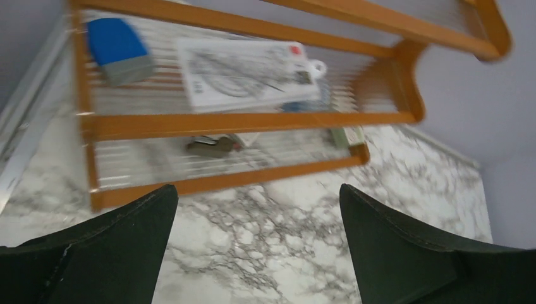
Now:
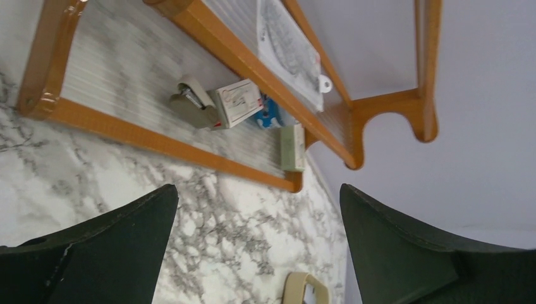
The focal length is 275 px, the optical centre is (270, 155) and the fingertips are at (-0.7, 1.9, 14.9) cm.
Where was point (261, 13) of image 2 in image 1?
[188, 70]
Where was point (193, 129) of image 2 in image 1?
[221, 158]
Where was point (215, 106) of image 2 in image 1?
[227, 135]
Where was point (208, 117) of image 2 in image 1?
[222, 148]
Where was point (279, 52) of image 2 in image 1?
[227, 86]
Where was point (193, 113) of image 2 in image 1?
[209, 152]
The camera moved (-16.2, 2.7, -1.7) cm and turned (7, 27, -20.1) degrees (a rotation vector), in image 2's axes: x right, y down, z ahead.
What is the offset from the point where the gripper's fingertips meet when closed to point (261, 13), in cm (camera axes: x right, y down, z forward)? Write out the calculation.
Same point in image 1: (188, 70)
Lens distortion: small
Corrected for the turn = (188, 70) rotated by (-7, -27, 20.1) degrees = (62, 34)
Disparity in x = 62 - 261 = -199 px
Pixels from centre = 62 - 270 = -208 px
Depth = (focal length · move right - pixels from centre · move ahead) / disparity = (275 · (-16.2) - (-208) · (-1.7)) / (-199) = (-4455 - 353.6) / (-199) = -4808.6 / (-199) = 24.2 cm
Right of the camera = (x - centre x) · depth / focal length = (261 - 270) · 24.2 / 275 = -0.8 cm
Down from the camera = (y - centre y) · depth / focal length = (13 - 155) · 24.2 / 275 = -12.5 cm
Offset = (right, down, depth) - fingertips = (-0.8, -12.5, 24.2) - (-0.7, 1.9, 14.9) = (-0.1, -14.4, 9.3) cm
If I closed now, would that point be between the fingertips? no
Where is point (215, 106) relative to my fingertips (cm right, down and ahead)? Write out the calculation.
Same point in image 1: (227, 135)
Lens distortion: small
Corrected for the turn = (227, 135) rotated by (-7, -27, 20.1) degrees = (81, 126)
Disparity in x = 81 - 215 = -134 px
Pixels from centre = 81 - 270 = -189 px
Depth = (focal length · move right - pixels from centre · move ahead) / disparity = (275 · (-16.2) - (-189) · (-1.7)) / (-134) = (-4455 - 321.3) / (-134) = -4776.3 / (-134) = 35.6 cm
Right of the camera = (x - centre x) · depth / focal length = (215 - 270) · 35.6 / 275 = -7.1 cm
Down from the camera = (y - centre y) · depth / focal length = (106 - 155) · 35.6 / 275 = -6.3 cm
Offset = (right, down, depth) - fingertips = (-7.1, -6.3, 35.6) - (-0.7, 1.9, 14.9) = (-6.4, -8.2, 20.7) cm
If I closed now, would that point be between the fingertips? no
